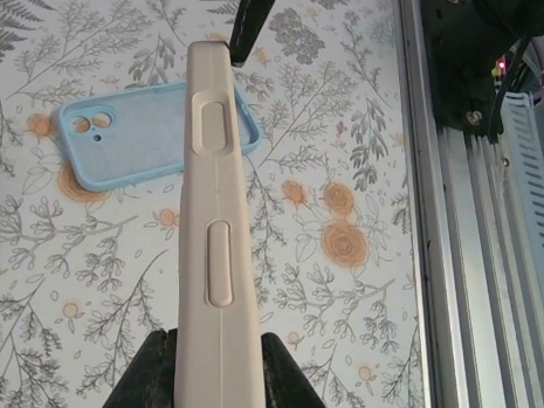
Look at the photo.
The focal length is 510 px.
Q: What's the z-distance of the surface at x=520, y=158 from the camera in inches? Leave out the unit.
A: 20.6
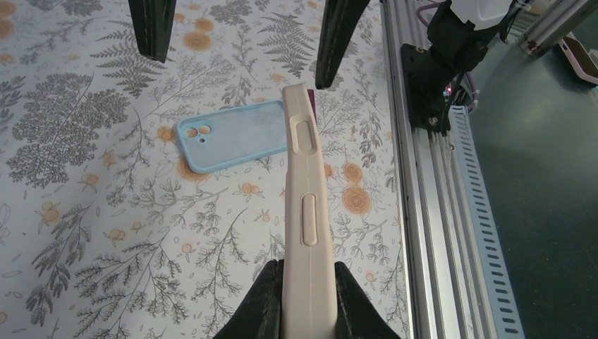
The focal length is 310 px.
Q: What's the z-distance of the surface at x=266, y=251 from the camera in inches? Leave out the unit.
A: 13.0
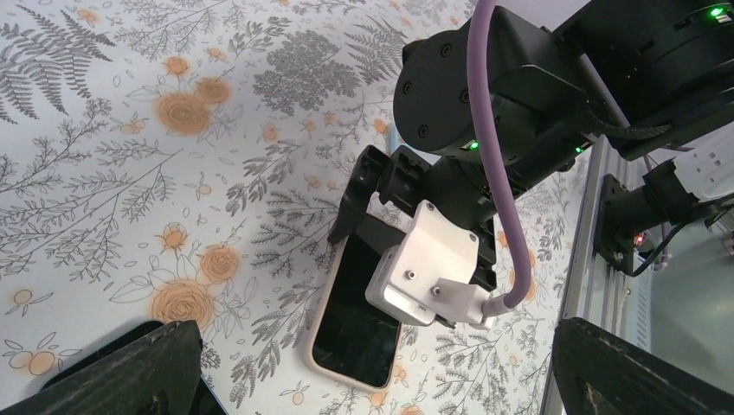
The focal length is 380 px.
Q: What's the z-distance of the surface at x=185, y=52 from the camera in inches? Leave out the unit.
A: 14.3
